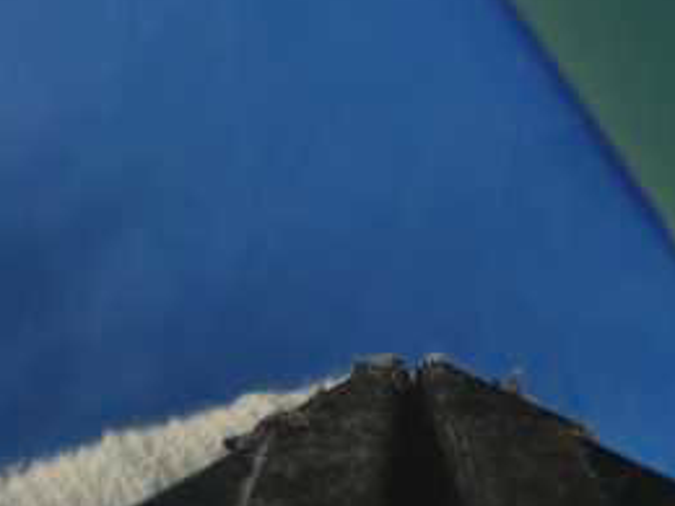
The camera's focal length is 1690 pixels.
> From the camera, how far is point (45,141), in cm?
35 cm
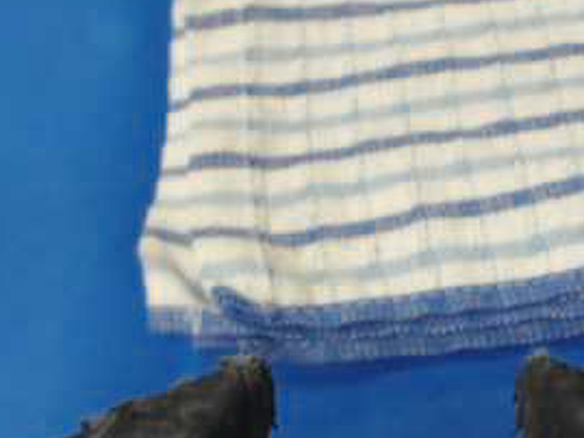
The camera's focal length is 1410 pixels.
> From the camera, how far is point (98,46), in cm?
41 cm
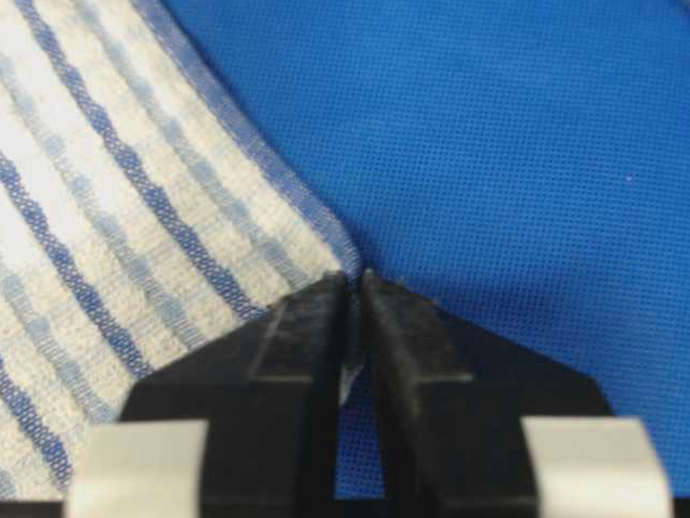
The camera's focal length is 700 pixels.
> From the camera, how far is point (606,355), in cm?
15 cm
